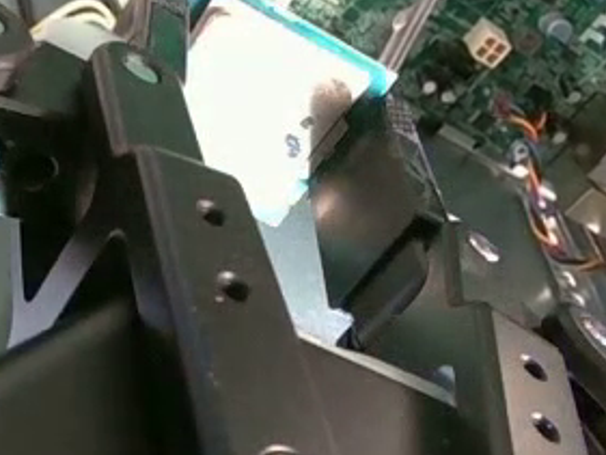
Depth estimate for the surface at <76, 393>, please. (in inches) Digits only.
2.8
Report the depth value at the cpu at pixel <285, 83>. (in inches) Digits only.
5.9
Please report the distance between the lens and the surface at <212, 251>. (in inches) Digits only.
3.4
depth check: the surface at <1, 298> vs the surface at <501, 149>, which is farther
surface at <501, 149>
